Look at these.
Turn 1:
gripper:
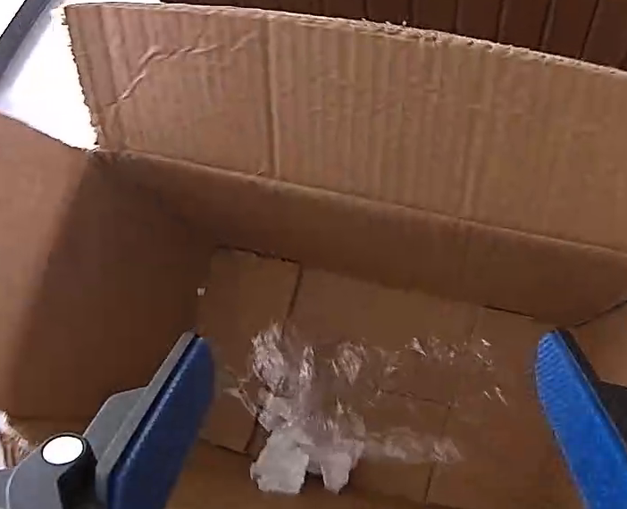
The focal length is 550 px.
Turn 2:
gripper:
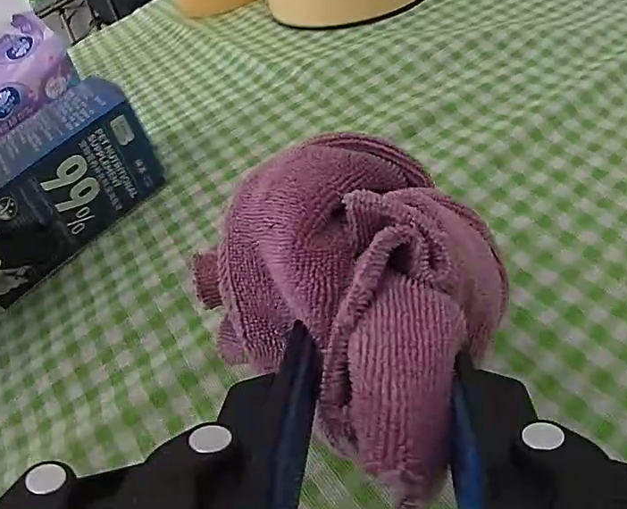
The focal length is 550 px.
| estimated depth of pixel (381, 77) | 33.4 cm. |
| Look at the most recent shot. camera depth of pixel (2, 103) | 38.0 cm. |
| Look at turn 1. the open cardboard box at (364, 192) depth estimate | 23.1 cm. |
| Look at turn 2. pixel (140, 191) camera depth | 30.6 cm. |
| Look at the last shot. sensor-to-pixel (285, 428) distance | 8.5 cm. |
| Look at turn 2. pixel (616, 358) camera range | 17.8 cm. |
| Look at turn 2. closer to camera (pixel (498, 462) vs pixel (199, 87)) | Pixel (498, 462). |
